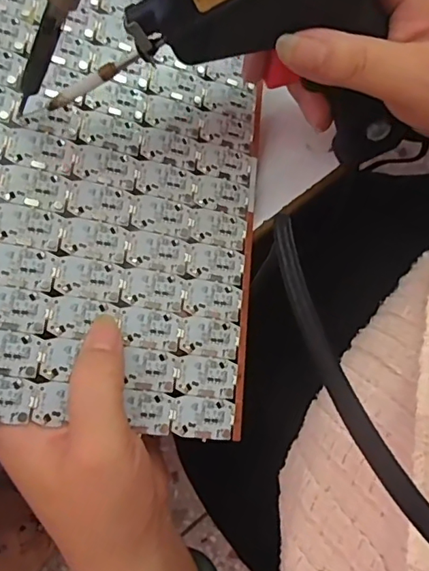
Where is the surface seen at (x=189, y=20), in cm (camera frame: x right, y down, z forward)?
(-0.9, -9.7, 18.0)

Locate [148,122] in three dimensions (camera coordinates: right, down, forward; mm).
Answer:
(-33, -81, 247)

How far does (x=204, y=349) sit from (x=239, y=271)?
4.3 centimetres

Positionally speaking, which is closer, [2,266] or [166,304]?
[2,266]

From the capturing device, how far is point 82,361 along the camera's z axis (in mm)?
202

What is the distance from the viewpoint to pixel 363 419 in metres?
0.115

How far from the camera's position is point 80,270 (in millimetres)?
221

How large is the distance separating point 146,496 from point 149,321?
72 millimetres

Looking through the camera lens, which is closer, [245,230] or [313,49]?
[313,49]

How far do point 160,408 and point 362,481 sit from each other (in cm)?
9.3

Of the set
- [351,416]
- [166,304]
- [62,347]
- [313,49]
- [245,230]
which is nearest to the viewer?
[351,416]

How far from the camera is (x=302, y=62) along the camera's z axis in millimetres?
194

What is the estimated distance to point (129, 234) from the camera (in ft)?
0.767

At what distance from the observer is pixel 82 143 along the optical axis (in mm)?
231

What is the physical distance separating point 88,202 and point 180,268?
0.052 meters

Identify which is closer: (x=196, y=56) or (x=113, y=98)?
(x=196, y=56)

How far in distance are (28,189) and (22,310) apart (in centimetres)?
5.3

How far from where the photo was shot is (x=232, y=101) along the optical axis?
0.269 m

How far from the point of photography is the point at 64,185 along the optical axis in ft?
0.735

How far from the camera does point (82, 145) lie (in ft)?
0.756

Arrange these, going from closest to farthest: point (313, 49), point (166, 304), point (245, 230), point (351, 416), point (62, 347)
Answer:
point (351, 416) < point (313, 49) < point (62, 347) < point (166, 304) < point (245, 230)

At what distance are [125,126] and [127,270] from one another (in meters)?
0.071

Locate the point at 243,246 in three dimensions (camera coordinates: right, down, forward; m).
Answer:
(0.014, -0.020, 0.259)
